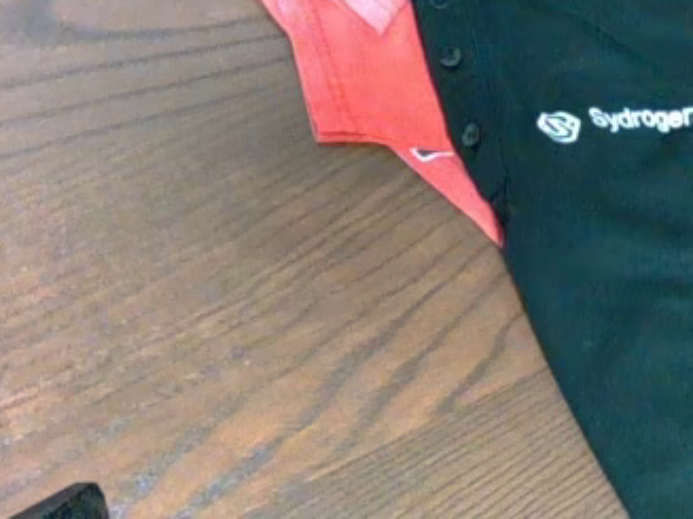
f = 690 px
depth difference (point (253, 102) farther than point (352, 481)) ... 6.2 cm
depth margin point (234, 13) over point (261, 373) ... 6.4 cm
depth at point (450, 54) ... 35.7 cm
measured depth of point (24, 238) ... 33.9 cm
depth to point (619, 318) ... 31.3 cm
